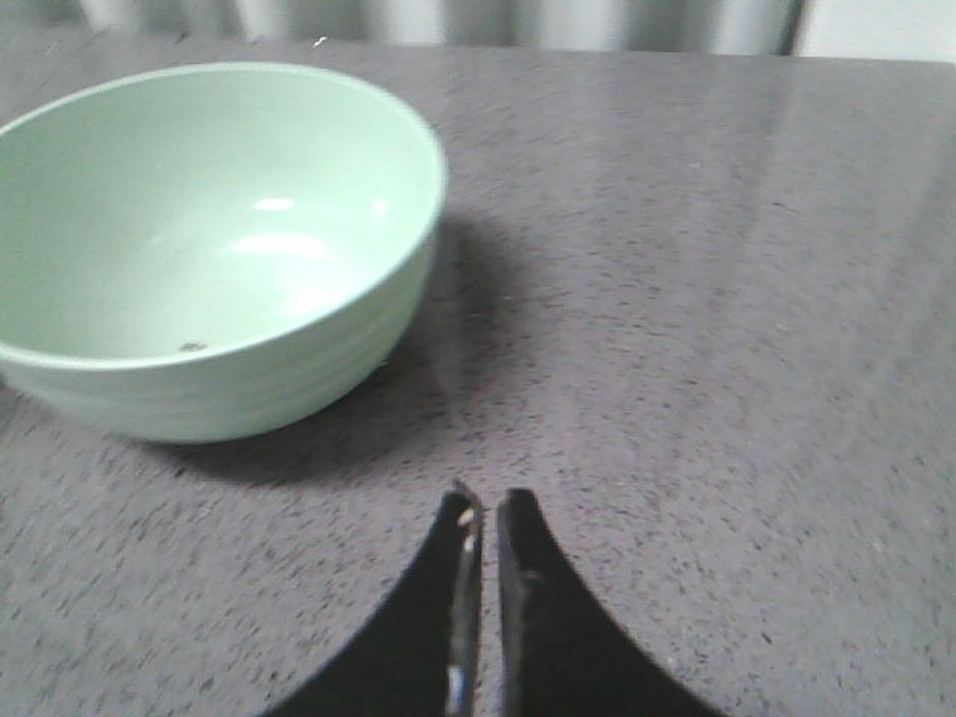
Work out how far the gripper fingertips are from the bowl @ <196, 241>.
29.9 centimetres

